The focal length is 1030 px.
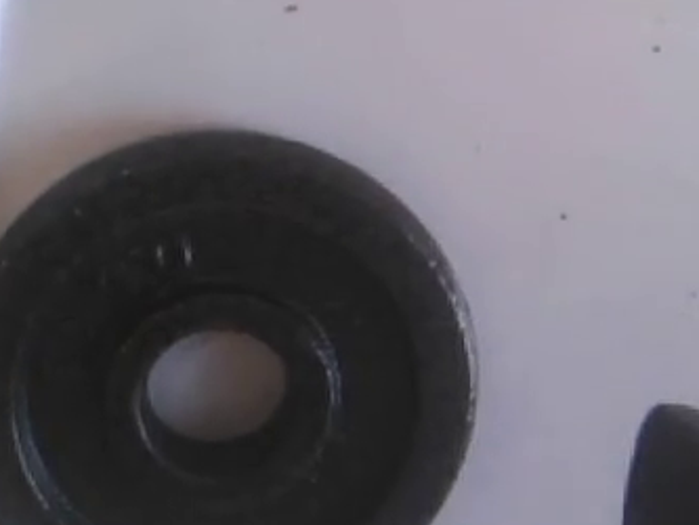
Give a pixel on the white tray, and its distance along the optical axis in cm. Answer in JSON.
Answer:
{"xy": [618, 57], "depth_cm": 18.8}

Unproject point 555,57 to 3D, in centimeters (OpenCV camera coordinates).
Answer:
(3.6, -3.6, 18.6)

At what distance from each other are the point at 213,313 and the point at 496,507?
0.220 ft

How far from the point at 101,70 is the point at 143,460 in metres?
0.07

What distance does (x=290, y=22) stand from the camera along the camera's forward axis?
17.7 cm

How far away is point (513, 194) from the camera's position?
0.621 feet

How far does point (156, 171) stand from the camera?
171mm

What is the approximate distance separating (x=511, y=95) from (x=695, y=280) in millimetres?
49

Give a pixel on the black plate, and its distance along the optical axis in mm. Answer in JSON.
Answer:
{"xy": [217, 385], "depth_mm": 186}

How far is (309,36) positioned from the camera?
0.18 m

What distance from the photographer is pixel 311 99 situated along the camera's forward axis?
0.590ft

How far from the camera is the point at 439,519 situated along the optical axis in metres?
0.20

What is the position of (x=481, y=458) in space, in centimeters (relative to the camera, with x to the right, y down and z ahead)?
(2.4, 3.7, 19.8)

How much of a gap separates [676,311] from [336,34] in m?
0.08

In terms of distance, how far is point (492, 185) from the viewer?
0.19 metres

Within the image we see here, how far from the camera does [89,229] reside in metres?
0.17
